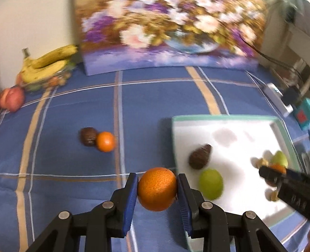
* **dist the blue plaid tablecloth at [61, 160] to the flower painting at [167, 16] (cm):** 42
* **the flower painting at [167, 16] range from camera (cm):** 31
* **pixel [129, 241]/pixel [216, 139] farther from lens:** pixel [216, 139]
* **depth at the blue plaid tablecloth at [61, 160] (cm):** 24
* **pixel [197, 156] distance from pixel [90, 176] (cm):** 18
